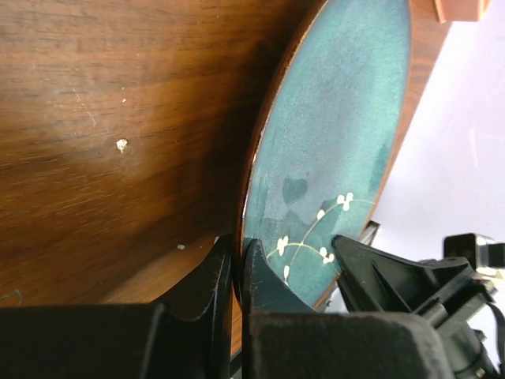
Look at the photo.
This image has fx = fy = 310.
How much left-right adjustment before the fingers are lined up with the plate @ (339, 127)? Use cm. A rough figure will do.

7 centimeters to the right

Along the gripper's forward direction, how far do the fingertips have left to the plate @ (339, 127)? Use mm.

92 millimeters

